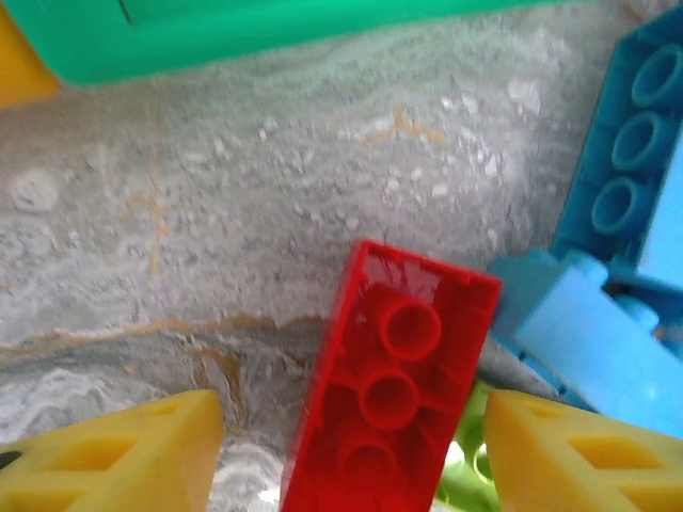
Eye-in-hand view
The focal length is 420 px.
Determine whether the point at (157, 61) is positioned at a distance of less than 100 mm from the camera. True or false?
True.

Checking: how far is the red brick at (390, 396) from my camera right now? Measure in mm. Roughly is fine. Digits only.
92

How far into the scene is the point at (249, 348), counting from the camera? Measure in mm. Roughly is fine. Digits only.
108

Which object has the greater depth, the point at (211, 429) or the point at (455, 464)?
point at (455, 464)

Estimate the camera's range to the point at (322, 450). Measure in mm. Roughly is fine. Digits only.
90

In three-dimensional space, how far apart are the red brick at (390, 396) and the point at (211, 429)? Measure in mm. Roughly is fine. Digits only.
39

